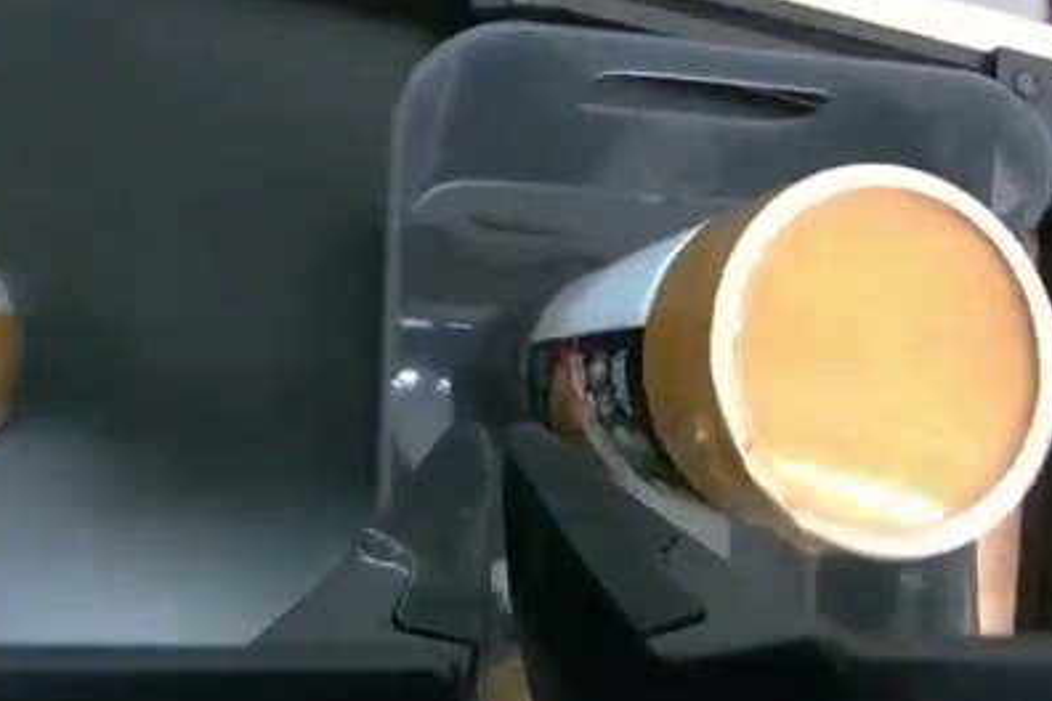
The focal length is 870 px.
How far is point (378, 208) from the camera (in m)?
0.236
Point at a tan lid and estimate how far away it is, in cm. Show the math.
Pixel: (862, 434)
Endpoints: (810, 542), (903, 169)
Apparent size = √((903 − 810)² + (542 − 169)²) = 384 px
Physical size ≈ 5.2 cm
Depth = focal length × physical size / apparent size = 870 × 5.2 / 384 = 11.8 cm
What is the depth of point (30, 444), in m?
0.215
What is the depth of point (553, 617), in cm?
8.1
